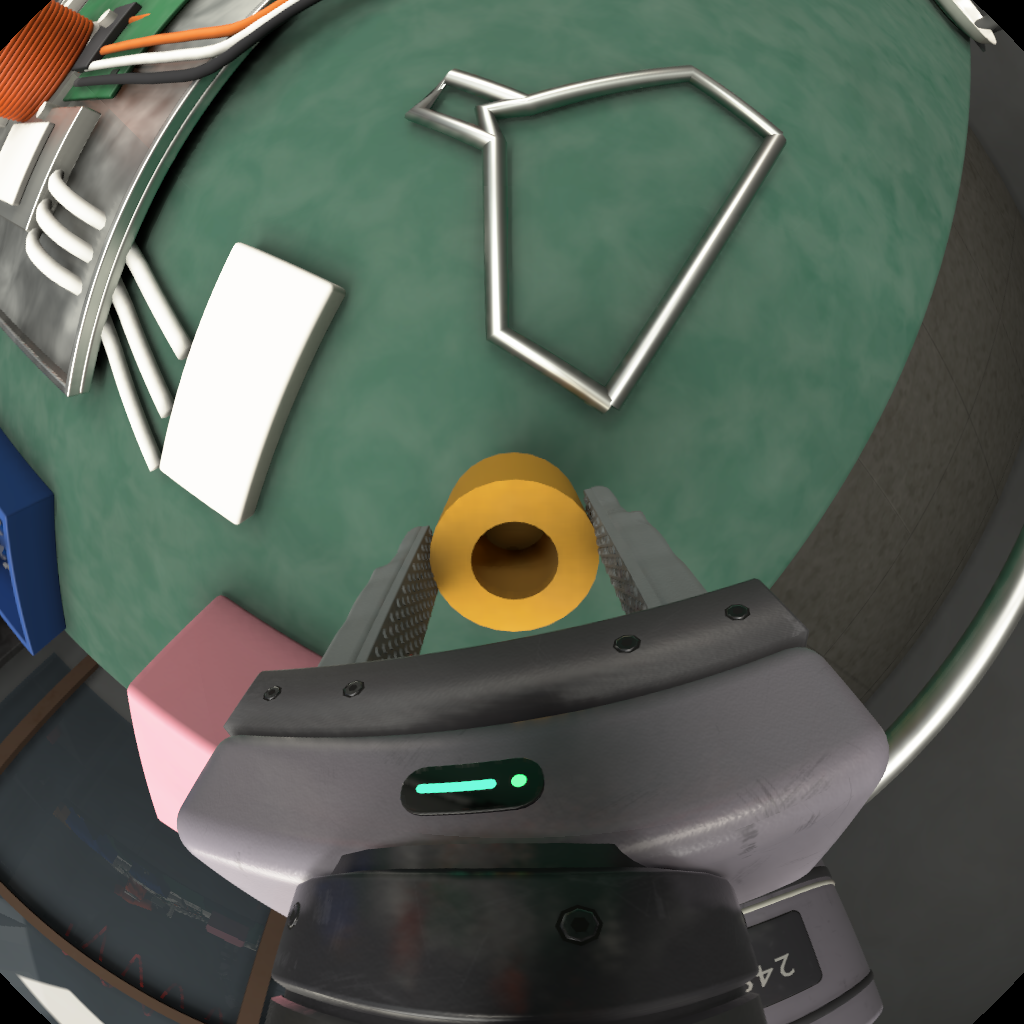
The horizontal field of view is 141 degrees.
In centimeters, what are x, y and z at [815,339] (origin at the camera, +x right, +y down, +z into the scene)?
(22.5, -12.8, 23.2)

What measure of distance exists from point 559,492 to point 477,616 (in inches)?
2.59

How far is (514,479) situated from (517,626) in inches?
2.64

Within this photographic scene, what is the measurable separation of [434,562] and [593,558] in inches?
2.58

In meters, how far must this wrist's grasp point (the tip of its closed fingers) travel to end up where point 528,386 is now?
0.108

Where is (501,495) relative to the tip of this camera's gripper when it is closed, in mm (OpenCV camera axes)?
(-4, -15, -27)

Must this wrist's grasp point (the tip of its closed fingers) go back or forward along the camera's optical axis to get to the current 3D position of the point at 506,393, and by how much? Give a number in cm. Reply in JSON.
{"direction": "forward", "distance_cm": 6.5}

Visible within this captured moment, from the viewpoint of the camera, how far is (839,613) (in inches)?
46.56

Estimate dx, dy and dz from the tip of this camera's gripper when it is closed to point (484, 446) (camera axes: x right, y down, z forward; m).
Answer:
(-0.017, -0.051, 0.077)

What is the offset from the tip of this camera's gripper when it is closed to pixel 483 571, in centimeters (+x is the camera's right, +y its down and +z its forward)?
(-1.2, 1.8, -0.1)

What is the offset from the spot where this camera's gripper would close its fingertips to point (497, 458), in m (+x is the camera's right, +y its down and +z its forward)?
(-0.007, -0.034, 0.009)

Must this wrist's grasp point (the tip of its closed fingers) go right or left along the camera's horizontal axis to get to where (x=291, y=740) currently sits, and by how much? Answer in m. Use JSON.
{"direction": "left", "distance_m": 0.038}

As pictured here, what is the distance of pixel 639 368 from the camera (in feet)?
0.756

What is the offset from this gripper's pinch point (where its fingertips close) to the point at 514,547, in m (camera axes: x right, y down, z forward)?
(0.002, 0.010, 0.036)

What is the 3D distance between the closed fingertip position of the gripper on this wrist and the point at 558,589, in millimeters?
34

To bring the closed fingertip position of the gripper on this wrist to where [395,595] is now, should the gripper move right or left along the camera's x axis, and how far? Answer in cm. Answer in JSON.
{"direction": "left", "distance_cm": 3.7}

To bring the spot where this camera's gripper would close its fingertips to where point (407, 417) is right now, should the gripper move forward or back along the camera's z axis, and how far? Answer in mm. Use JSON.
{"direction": "forward", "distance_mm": 70}

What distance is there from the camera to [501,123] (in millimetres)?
186

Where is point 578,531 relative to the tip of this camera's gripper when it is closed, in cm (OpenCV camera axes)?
(2.7, -0.1, -2.2)

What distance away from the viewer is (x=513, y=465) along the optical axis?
0.178 m
